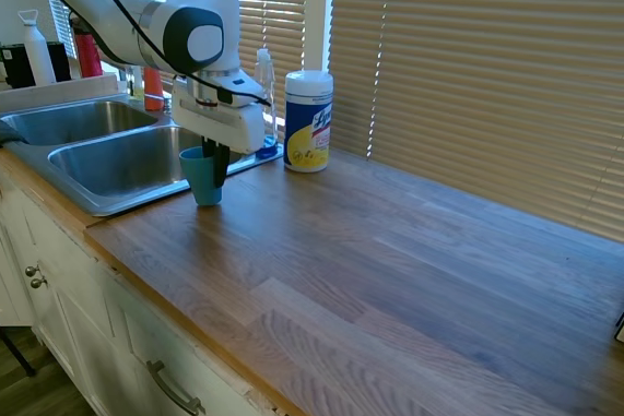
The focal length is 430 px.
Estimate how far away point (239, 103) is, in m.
0.651
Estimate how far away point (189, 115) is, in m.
0.757
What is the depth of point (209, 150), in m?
0.774
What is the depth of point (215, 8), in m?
0.601
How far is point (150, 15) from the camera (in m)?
0.555
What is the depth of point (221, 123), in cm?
71.3
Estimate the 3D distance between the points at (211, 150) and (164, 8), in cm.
26.1
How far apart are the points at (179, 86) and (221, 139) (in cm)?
12.0
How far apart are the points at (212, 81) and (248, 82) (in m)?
0.058
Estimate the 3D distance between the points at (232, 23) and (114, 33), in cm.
16.6
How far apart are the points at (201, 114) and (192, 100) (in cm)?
2.7
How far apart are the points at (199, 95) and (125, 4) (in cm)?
15.9
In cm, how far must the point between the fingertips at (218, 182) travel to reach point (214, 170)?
3.2
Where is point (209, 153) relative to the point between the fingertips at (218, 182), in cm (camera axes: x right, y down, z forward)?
-1.1, -4.9, -3.7
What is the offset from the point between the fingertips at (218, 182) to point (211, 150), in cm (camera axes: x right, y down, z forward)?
-0.6, -5.3, -4.5
